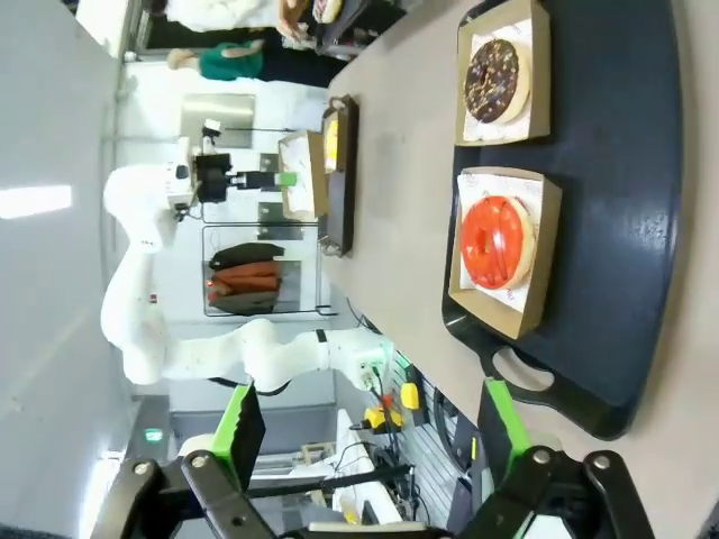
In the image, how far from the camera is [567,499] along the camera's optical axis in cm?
8.4

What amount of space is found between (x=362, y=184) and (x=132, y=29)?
4629 mm

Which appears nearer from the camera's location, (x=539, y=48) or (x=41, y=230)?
(x=539, y=48)

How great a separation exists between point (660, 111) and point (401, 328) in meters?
0.536

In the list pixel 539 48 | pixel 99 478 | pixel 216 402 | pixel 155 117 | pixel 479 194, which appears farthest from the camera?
pixel 216 402

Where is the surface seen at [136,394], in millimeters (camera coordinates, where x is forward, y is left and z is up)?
(4270, 2707, -1399)

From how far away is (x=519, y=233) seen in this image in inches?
13.34

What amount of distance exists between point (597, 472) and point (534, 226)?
277 millimetres

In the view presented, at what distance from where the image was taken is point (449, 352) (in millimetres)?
530

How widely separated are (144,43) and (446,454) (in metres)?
5.014

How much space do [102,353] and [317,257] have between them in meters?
2.579

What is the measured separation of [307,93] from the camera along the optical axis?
421.8 cm

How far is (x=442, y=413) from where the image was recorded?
2.711 ft

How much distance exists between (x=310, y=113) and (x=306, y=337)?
3753 millimetres

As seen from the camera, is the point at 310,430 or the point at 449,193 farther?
the point at 310,430

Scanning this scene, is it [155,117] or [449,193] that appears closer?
[449,193]

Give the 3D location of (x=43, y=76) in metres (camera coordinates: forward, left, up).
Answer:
(1.962, 2.227, 1.419)

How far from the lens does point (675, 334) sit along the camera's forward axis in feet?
0.717

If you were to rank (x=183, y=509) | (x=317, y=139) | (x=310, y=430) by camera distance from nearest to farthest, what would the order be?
(x=183, y=509)
(x=317, y=139)
(x=310, y=430)

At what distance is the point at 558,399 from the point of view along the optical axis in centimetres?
30.9

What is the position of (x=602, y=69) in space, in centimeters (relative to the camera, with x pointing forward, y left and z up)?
(25.8, -19.7, 17.1)

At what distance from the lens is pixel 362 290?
87.4 cm

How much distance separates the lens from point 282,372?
103.8 cm
